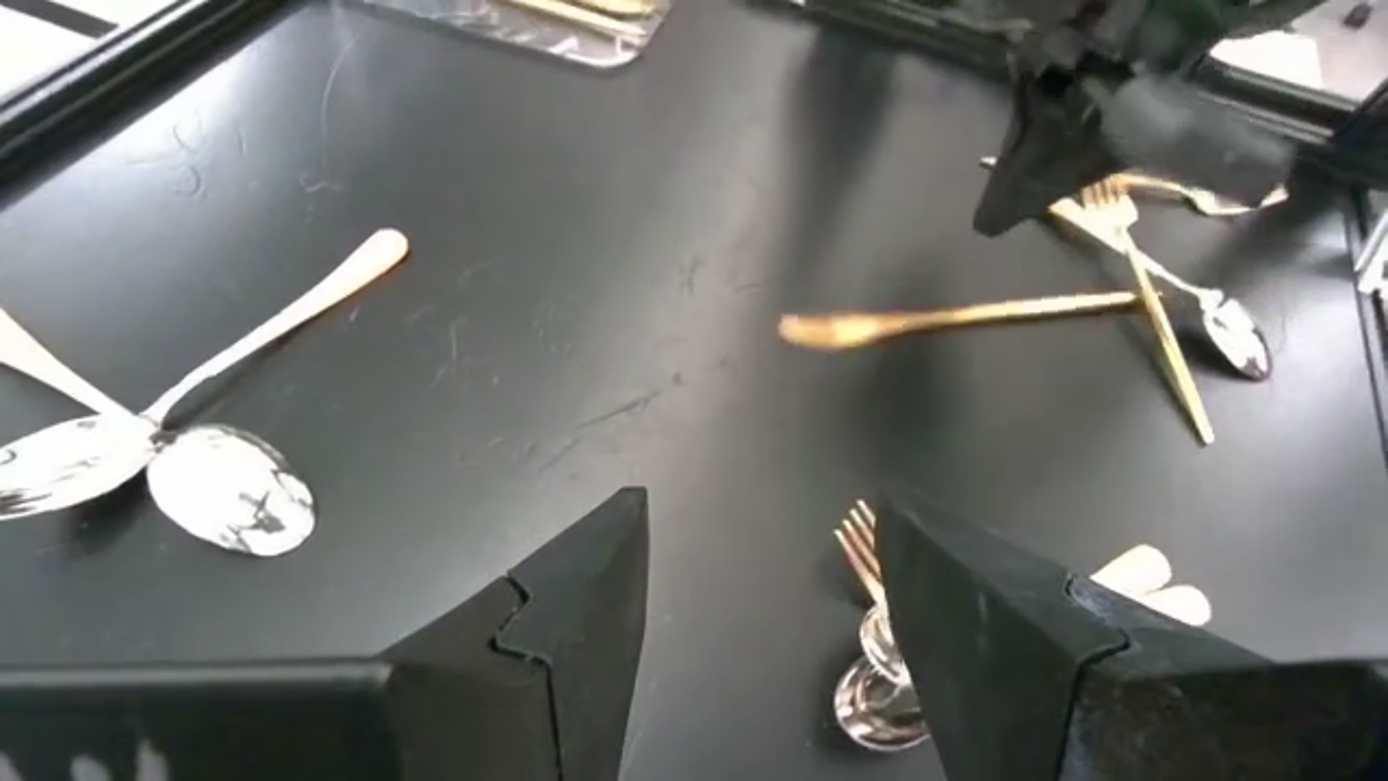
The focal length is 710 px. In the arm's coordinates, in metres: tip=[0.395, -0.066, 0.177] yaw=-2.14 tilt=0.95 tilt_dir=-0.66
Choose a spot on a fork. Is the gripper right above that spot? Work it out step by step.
Fork: pixel (1115, 213)
Where the gripper would land: (670, 725)
Error right in the image: about 0.270 m
Error up in the image: about 0.293 m
Image right, in the arm's axes = (cos(yaw), sin(yaw)) = (cos(-2.14), sin(-2.14)) = (-0.539, -0.842)
Image up, in the arm's axes = (-sin(yaw), cos(yaw)) = (0.842, -0.539)
Move = error right * image right + error up * image up = 0.270 * (-0.539, -0.842) + 0.293 * (0.842, -0.539) = (0.101, -0.385) m
Goal = tip + move = (0.395, -0.066) + (0.101, -0.385) = (0.496, -0.451) m
Length of the move = sqrt(0.101^2 + (-0.385)^2) = 0.398 m
Lined up (within 0.02 m)? 0.398 >= 0.02, so no
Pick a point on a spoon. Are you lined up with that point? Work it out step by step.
Spoon: pixel (79, 458)
Where the gripper would land: (670, 725)
Error right in the image: about -0.232 m
Error up in the image: about 0.086 m
Image right, in the arm's axes = (cos(yaw), sin(yaw)) = (cos(-2.14), sin(-2.14)) = (-0.539, -0.842)
Image up, in the arm's axes = (-sin(yaw), cos(yaw)) = (0.842, -0.539)
Move = error right * image right + error up * image up = -0.232 * (-0.539, -0.842) + 0.086 * (0.842, -0.539) = (0.197, 0.149) m
Goal = tip + move = (0.395, -0.066) + (0.197, 0.149) = (0.592, 0.083) m
Length of the move = sqrt(0.197^2 + 0.149^2) = 0.247 m
Lined up (within 0.02 m)? 0.247 >= 0.02, so no
